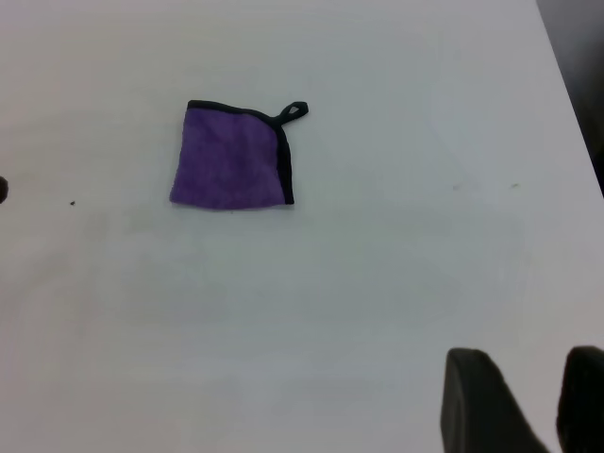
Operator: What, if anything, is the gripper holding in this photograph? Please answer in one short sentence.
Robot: The gripper is not holding anything.
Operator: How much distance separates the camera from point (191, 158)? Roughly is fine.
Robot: about 577 mm
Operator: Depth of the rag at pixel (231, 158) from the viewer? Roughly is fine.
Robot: about 581 mm
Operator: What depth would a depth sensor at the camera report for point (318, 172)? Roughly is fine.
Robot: about 581 mm
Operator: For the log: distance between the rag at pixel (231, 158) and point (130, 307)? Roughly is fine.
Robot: about 179 mm
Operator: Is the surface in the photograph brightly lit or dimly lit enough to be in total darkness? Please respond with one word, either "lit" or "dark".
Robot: Lit
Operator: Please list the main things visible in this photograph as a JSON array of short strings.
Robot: ["purple cloth with black trim and a loop", "pale tabletop", "black gripper fingers", "small dark object at the left edge"]
